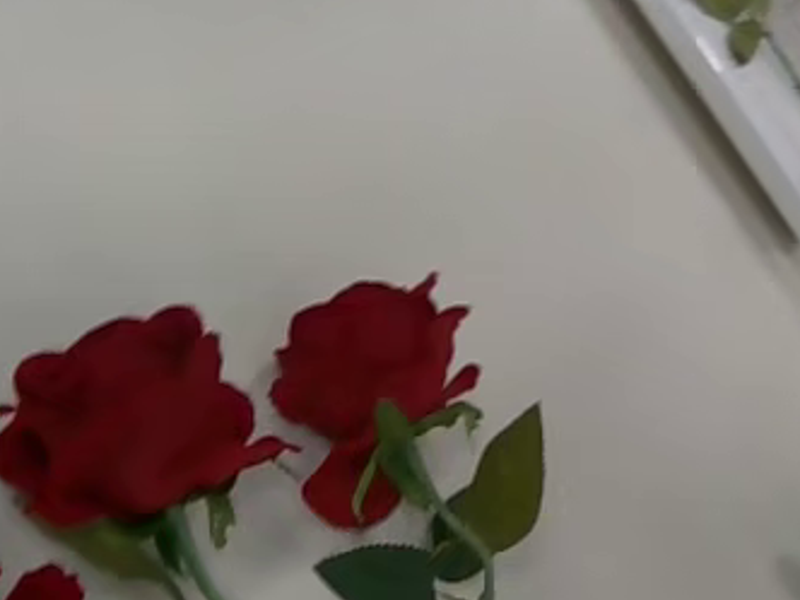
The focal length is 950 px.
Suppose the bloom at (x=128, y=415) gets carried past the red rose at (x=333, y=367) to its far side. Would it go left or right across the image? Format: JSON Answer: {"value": "right"}
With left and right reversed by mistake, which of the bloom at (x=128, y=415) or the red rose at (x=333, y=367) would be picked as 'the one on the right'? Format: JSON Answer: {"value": "the bloom"}
